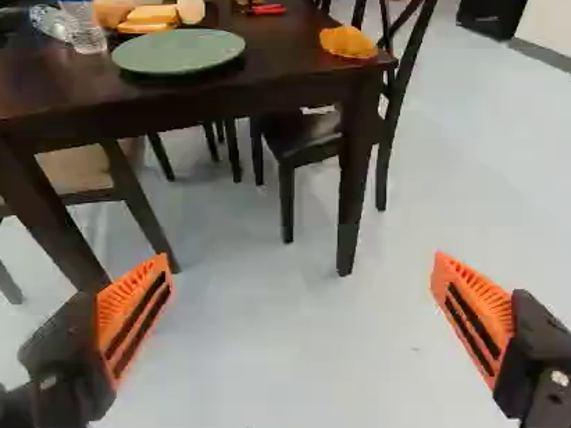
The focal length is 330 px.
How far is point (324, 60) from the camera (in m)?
0.65
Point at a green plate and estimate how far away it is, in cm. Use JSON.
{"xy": [179, 50], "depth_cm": 68.0}
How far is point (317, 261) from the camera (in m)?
1.14
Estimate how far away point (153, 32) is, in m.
0.75
